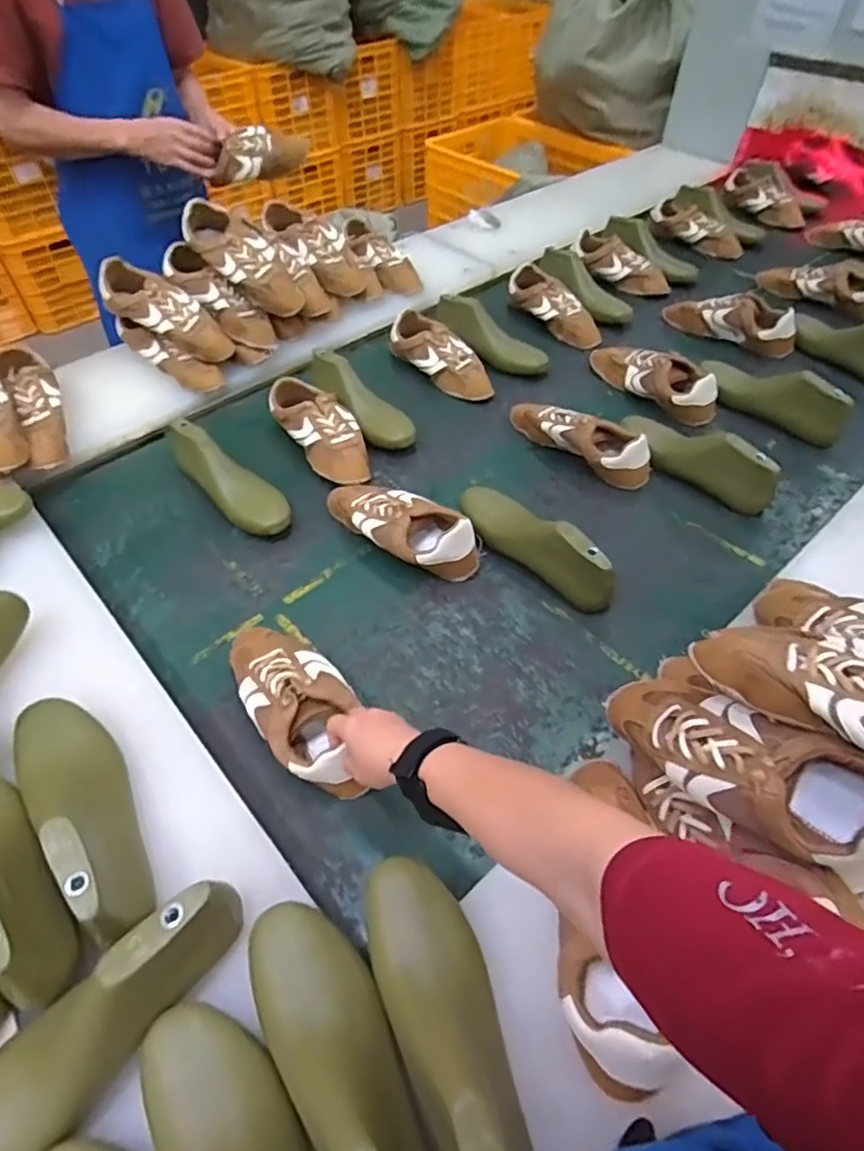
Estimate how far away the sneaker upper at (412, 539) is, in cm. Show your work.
Endpoints: (328, 495), (479, 563)
True size ≈ 23.0 cm
Apparent size = √((479 − 328)² + (563 − 495)²) = 166 px
Focal length ≈ 610 px
Depth = focal length × true size / apparent size = 610 × 23.0 / 166 = 84.5 cm
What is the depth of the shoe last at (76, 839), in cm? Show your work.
Endpoints: (42, 699), (126, 933)
True size ≈ 22.1 cm
Apparent size = √((126 − 42)² + (933 − 699)²) = 249 px
Depth = focal length × true size / apparent size = 610 × 22.1 / 249 = 54.1 cm
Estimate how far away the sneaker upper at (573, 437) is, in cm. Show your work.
Endpoints: (510, 410), (650, 470)
True size ≈ 23.9 cm
Apparent size = √((650 − 510)² + (470 − 410)²) = 152 px
Depth = focal length × true size / apparent size = 610 × 23.9 / 152 = 95.9 cm
